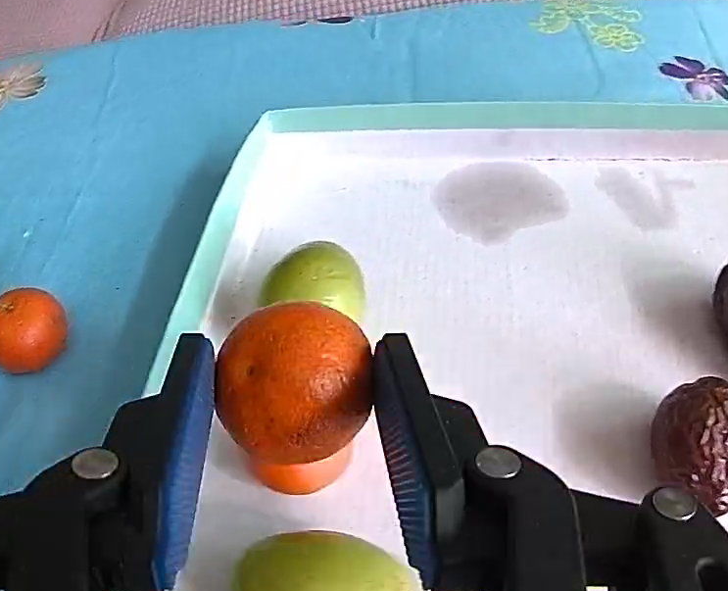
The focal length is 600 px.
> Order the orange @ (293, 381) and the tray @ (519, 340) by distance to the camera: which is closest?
The orange, it seems.
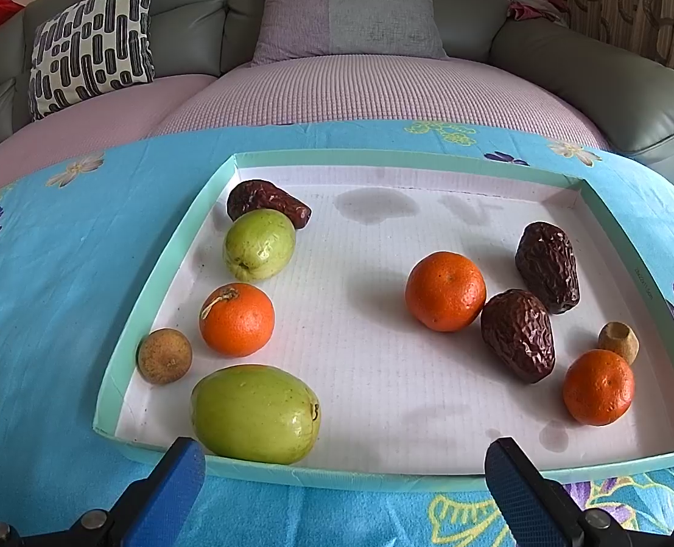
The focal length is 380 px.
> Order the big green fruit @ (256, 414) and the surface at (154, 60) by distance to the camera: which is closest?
The big green fruit @ (256, 414), it seems.
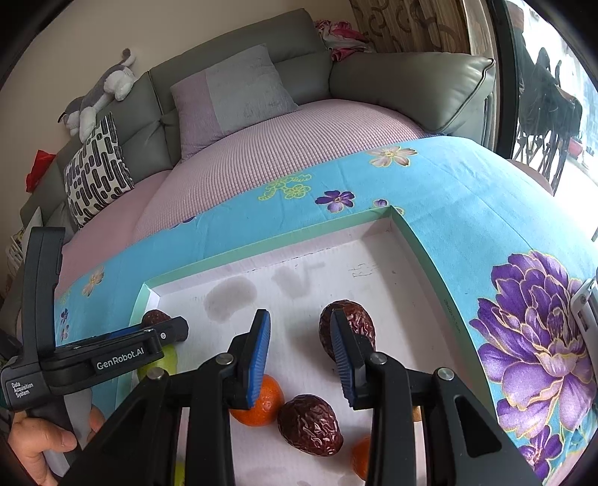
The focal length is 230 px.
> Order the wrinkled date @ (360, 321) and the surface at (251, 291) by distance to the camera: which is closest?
The wrinkled date @ (360, 321), it seems.
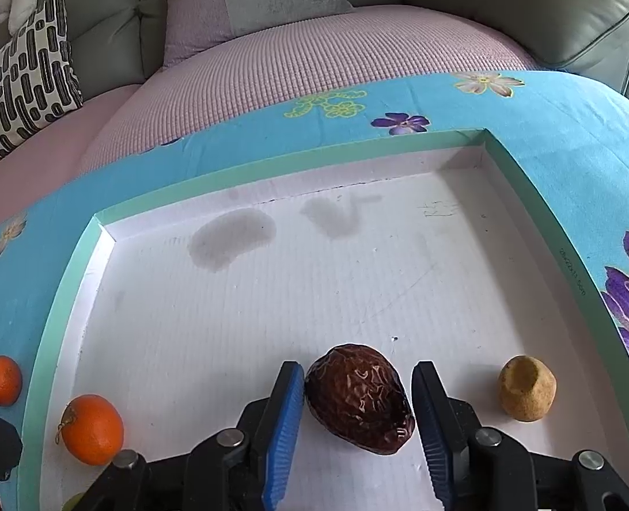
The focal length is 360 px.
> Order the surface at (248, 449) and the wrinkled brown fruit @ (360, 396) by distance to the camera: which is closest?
The surface at (248, 449), it seems.
